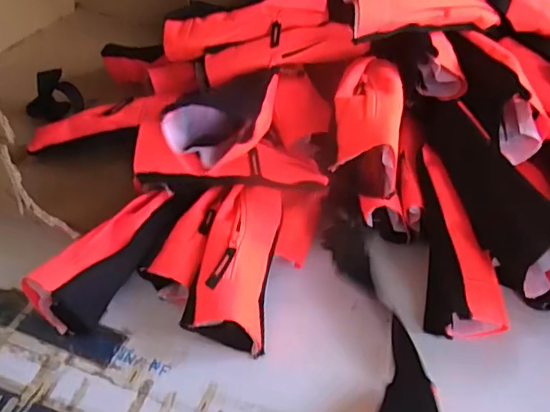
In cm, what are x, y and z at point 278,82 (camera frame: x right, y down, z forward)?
(0.4, -15.5, 65.8)

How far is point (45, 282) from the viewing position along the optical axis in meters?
0.526

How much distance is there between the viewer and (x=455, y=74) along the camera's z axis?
0.619 meters

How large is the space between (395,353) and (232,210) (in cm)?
22.8

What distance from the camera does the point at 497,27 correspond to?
66.4 centimetres

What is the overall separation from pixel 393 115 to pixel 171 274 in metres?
0.290

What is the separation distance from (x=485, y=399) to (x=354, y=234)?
0.213m

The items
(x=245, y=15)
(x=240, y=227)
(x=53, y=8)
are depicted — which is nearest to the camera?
(x=240, y=227)

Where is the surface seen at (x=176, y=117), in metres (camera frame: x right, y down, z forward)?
(-0.097, -0.088, 0.518)

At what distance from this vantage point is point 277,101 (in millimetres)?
650

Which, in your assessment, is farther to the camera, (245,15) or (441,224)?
(245,15)

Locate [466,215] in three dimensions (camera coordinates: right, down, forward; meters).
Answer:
(0.209, 0.011, 0.568)

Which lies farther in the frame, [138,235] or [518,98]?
[138,235]

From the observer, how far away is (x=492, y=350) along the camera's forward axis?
536 millimetres

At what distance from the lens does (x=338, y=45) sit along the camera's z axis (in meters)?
0.669

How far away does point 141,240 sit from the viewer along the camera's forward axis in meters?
0.606

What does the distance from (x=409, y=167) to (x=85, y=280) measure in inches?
15.00

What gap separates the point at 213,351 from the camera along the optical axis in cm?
55.0

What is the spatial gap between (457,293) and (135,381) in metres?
0.337

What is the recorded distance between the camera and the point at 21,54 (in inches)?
39.54

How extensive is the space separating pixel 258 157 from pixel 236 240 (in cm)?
10.6

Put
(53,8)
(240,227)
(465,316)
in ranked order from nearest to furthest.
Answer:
(465,316)
(240,227)
(53,8)
